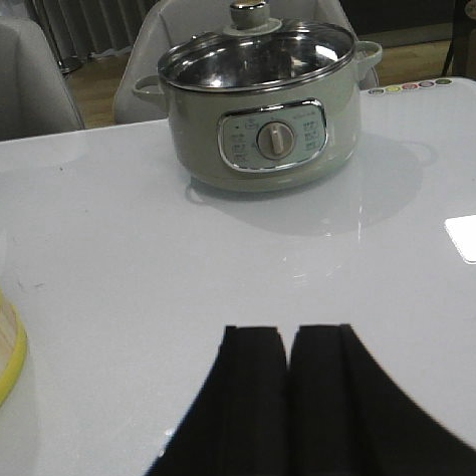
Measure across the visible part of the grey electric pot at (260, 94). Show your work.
Actual size ≈ 25.4 cm
Edges: (157, 65), (359, 134)
Size in pixels = √((359 - 157)² + (134 - 65)²) = 213 px
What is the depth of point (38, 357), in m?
0.434
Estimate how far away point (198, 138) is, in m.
0.554
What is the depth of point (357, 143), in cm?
61.8
